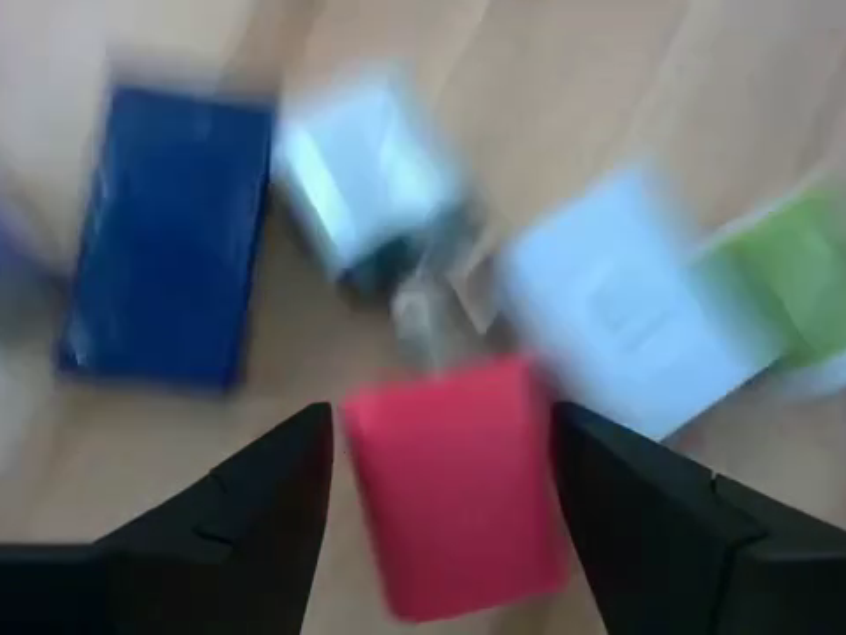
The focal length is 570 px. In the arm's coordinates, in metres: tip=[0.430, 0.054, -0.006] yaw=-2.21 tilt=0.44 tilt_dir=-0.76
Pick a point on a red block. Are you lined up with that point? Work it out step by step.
Red block: pixel (460, 477)
Going straight down, the gripper lands at: (445, 421)
Error right in the picture ~ -0.001 m
Error up in the picture ~ -0.007 m
Picture right, in the arm's axes = (cos(yaw), sin(yaw)) = (cos(-2.21), sin(-2.21)) = (-0.597, -0.803)
Picture up, in the arm's axes = (-sin(yaw), cos(yaw)) = (0.803, -0.597)
Move = error right * picture right + error up * picture up = -0.001 * (-0.597, -0.803) + (-0.007) * (0.803, -0.597) = (-0.005, 0.005) m
Target = tip + move = (0.430, 0.054) + (-0.005, 0.005) = (0.425, 0.059) m
Length of the move = sqrt((-0.005)**2 + 0.005**2) = 0.007 m
Lined up (within 0.02 m)? 0.007 < 0.02, so yes
